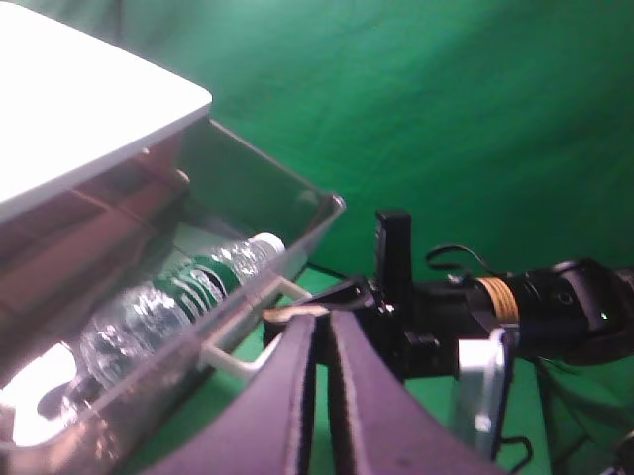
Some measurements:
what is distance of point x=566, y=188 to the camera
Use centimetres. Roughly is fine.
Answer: about 62 cm
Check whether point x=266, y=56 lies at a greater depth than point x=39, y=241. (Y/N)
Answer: Y
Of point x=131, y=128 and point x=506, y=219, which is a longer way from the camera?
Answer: point x=506, y=219
